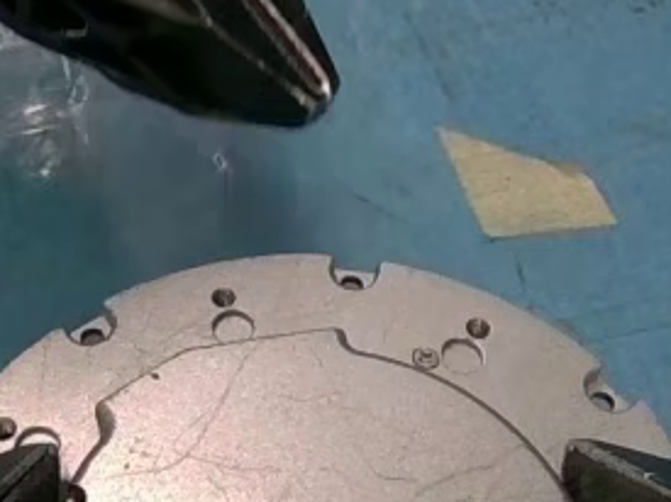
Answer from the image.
How long is the small tan paper-like scrap in actual size? Roughly is fine.
Answer: Around 1 inch.
